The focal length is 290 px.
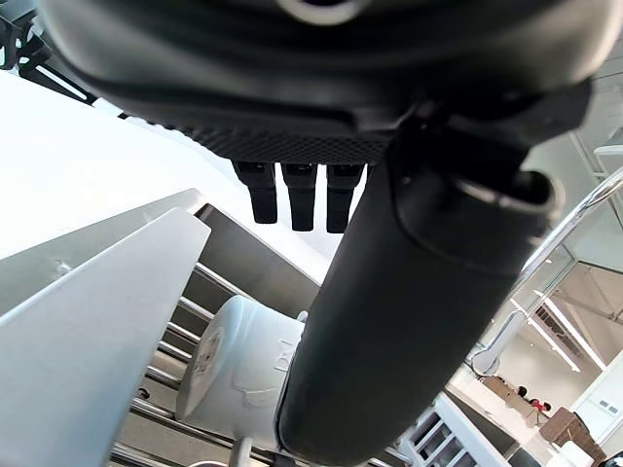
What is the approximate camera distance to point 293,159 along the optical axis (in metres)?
0.080

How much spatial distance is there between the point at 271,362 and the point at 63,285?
0.299 feet

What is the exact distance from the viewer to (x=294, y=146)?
0.238 feet

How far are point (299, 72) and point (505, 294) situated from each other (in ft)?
0.160

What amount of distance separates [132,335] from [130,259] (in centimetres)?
4.1

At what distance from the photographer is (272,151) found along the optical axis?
77mm

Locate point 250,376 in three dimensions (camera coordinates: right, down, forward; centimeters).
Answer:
(-3.5, 6.2, 13.8)

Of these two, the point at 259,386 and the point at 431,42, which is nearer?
the point at 431,42

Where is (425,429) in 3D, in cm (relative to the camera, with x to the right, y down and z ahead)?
(12.1, 21.8, 34.5)

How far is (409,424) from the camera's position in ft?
0.228

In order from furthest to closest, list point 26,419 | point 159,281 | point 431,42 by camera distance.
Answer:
point 159,281 > point 26,419 > point 431,42

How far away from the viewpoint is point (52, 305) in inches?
3.13

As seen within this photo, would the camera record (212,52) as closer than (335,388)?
Yes

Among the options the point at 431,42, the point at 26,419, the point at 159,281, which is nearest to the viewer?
the point at 431,42

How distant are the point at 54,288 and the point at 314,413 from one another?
83mm

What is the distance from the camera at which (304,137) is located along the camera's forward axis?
2.62 inches

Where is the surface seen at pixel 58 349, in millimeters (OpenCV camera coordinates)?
(-69, 26, 74)

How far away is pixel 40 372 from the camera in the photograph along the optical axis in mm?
68

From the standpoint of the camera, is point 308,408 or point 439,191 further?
point 308,408

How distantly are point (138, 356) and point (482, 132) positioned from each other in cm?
10.8

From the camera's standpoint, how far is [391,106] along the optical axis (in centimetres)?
4.6

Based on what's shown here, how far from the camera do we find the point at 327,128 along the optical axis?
53 mm
